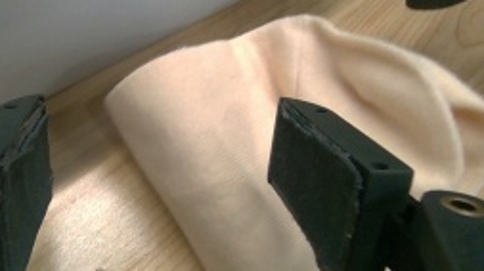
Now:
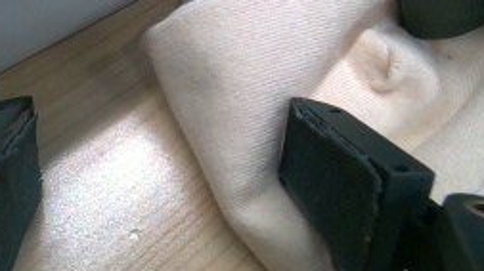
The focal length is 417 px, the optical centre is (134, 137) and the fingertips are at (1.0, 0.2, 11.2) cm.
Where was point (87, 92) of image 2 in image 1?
[56, 150]
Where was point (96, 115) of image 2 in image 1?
[67, 169]
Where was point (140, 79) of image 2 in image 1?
[107, 136]
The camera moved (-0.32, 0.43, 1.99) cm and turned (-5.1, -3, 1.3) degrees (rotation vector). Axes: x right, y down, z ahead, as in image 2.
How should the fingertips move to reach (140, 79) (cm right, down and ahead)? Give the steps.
Same point in image 1: (107, 136)
Lens distortion: small
Corrected for the turn = (107, 136) rotated by (5.1, 3, -1.3) degrees = (128, 99)
Parallax in y = 99 - 79 = 20 px
Pixels from centre = 99 - 137 = -38 px
Depth = (focal length * move down - pixels from centre * move ahead) / parallax = (417 * 0.43 - (-38) * 1.99) / 20 = (179.31 - (-75.62)) / 20 = 254.93 / 20 = 12.7 cm
Right of the camera = (x - centre x) * depth / focal length = (140 - 134) * 12.7 / 417 = 0.2 cm
Down from the camera = (y - centre y) * depth / focal length = (79 - 137) * 12.7 / 417 = -1.8 cm
Offset = (right, down, depth) - fingertips = (0.2, -1.8, 12.7) - (1.0, 0.2, 11.2) = (-0.8, -2.0, 1.5) cm
Between the fingers? no
